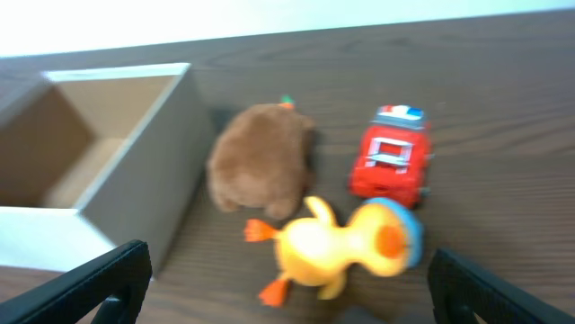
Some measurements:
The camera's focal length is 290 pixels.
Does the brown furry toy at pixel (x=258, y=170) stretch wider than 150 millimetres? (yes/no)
no

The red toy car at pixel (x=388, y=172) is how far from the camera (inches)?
8.9 inches or so.

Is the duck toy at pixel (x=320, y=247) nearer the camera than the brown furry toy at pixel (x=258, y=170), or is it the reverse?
It looks like the duck toy is nearer.

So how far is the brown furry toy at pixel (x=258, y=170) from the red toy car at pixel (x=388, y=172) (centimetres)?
Close to 10.3 centimetres.

